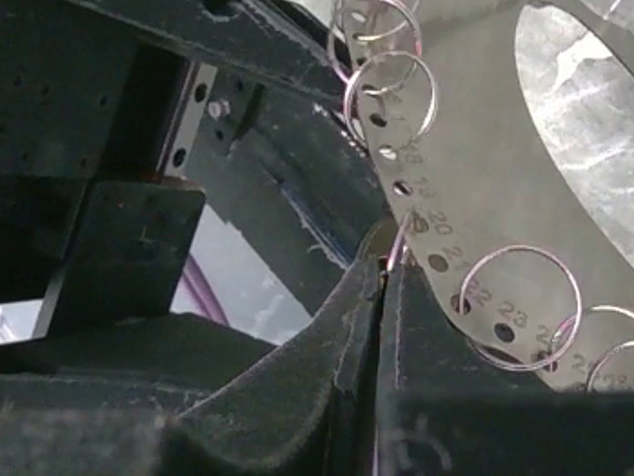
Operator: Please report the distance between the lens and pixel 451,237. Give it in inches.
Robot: 6.6 in
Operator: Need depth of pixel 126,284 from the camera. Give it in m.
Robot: 0.224 m
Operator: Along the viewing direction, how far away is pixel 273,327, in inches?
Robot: 20.7 in
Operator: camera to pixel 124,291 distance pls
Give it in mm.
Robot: 224 mm
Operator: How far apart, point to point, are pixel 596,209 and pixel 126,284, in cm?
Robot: 20.5 cm
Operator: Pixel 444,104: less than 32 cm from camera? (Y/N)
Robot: Y
